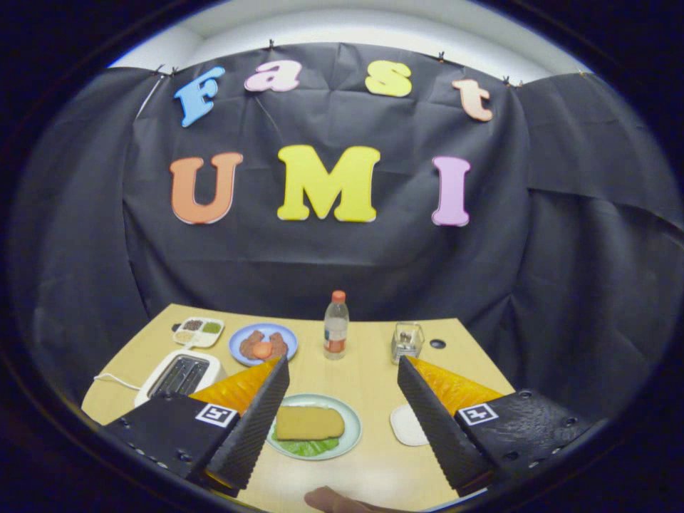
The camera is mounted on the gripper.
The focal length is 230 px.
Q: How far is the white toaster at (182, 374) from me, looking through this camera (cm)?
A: Approximately 28.5 centimetres.
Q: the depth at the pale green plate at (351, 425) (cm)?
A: Estimated at 33.4 centimetres.
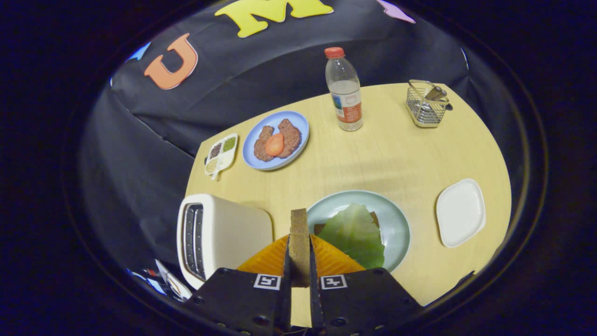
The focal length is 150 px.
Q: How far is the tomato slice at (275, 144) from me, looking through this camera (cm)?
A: Approximately 37.6 centimetres.
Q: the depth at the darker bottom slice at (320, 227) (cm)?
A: Estimated at 25.0 centimetres.
